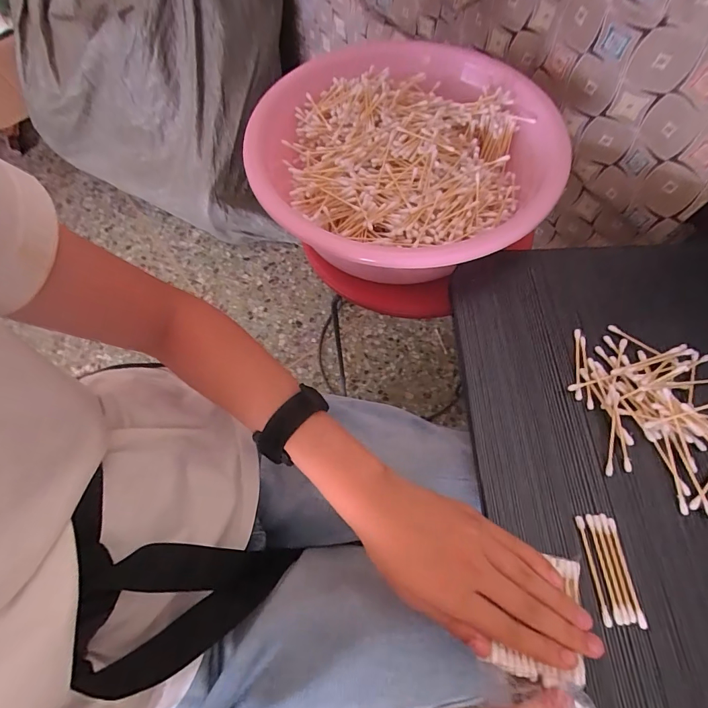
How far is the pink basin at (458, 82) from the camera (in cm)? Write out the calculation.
Opposite edges: (243, 162), (570, 162)
Real size ≈ 39.1 cm
Size in the image = 570 - 243 = 327 px
Focal length ≈ 390 px
Depth = focal length * real size / size in the image = 390 * 39.1 / 327 = 46.6 cm
